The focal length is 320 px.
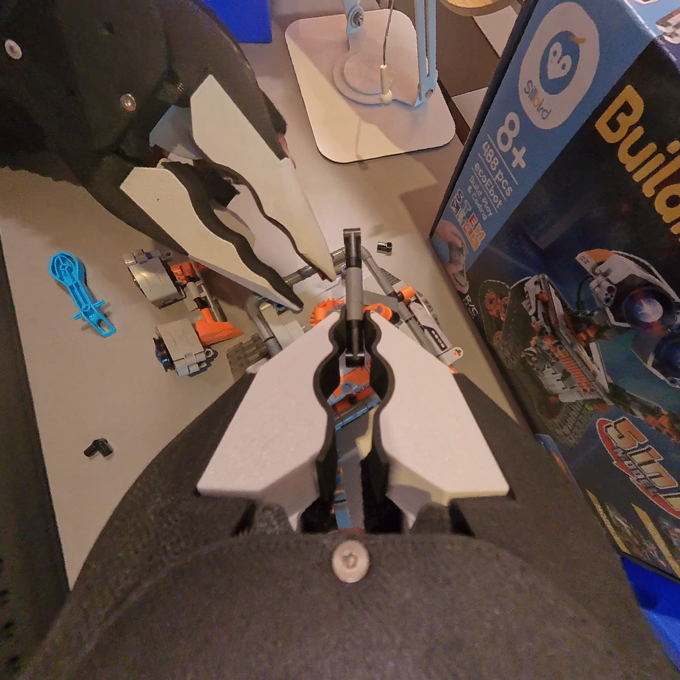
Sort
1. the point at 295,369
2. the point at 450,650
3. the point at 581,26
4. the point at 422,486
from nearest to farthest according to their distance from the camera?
1. the point at 450,650
2. the point at 422,486
3. the point at 295,369
4. the point at 581,26

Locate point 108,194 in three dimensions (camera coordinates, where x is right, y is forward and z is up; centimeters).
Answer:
(-11.0, 15.9, 7.0)

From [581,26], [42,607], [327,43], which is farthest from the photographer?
[327,43]

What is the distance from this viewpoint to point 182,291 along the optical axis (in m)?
0.314

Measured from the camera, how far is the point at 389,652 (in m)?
0.040

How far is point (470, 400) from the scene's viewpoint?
0.083 m

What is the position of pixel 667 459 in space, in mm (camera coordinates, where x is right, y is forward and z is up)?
(177, 161, -65)

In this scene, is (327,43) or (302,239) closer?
(302,239)

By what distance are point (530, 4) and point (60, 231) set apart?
419 millimetres

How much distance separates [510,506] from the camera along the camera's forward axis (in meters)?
0.059

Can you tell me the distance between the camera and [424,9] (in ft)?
0.902

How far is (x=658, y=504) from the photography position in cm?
17.7

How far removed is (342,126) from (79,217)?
0.300 metres

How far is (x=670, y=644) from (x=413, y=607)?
324 millimetres

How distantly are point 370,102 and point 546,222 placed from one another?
0.302m

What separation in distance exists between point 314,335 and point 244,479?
57 mm

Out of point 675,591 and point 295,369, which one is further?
point 675,591

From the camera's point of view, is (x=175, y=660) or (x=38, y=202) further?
(x=38, y=202)

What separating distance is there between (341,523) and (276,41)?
54.3cm

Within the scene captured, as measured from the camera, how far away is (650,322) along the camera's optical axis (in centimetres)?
14.5

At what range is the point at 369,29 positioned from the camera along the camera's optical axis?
40.9 centimetres

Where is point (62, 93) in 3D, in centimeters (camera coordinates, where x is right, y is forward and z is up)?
(-11.4, 13.8, 10.2)

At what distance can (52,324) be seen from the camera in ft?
1.015
